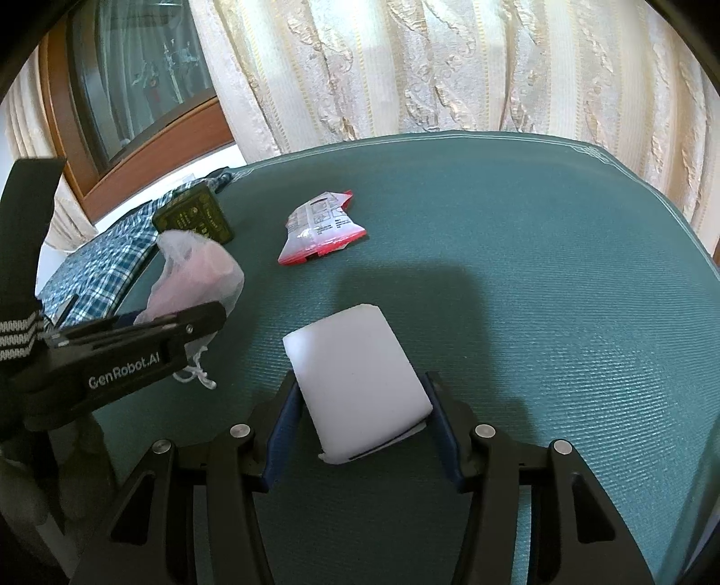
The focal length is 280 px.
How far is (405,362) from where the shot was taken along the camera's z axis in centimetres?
10.6

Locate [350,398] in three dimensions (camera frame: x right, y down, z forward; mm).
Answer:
(-4, 35, 99)

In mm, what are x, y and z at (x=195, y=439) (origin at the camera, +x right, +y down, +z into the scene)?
(-95, 77, 124)

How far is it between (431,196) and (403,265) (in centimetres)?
10.2

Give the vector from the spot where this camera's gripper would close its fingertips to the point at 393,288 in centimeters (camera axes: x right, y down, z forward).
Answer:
(2.0, -4.7, 4.3)

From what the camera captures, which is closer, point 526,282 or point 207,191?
point 526,282

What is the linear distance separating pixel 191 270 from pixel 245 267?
0.311ft

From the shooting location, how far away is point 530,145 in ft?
1.06

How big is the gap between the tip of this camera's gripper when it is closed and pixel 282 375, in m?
0.05

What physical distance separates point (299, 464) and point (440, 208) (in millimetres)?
219

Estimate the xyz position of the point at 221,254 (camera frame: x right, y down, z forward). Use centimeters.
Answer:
(-8.1, -2.9, 14.5)

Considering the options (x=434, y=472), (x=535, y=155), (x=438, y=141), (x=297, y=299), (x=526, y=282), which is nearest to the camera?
(x=434, y=472)

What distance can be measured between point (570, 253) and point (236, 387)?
0.24m

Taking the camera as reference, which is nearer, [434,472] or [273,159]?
[434,472]

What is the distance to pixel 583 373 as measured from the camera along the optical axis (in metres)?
0.11

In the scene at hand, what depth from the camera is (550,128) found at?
1.128ft

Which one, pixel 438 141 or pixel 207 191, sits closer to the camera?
pixel 207 191

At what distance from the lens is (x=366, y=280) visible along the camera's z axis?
0.18m

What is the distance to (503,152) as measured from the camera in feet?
1.00

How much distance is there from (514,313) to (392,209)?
0.15 meters

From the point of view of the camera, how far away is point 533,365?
0.387 feet

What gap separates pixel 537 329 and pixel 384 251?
0.386 ft

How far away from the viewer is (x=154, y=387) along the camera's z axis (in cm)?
15.5

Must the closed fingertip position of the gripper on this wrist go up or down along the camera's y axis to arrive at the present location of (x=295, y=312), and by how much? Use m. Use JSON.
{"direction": "up", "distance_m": 0.031}

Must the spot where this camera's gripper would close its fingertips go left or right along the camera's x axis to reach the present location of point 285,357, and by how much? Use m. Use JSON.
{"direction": "left", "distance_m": 0.044}

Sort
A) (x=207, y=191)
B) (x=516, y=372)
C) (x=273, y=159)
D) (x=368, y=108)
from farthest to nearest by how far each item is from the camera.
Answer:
(x=273, y=159) → (x=368, y=108) → (x=207, y=191) → (x=516, y=372)

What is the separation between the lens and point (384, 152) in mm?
360
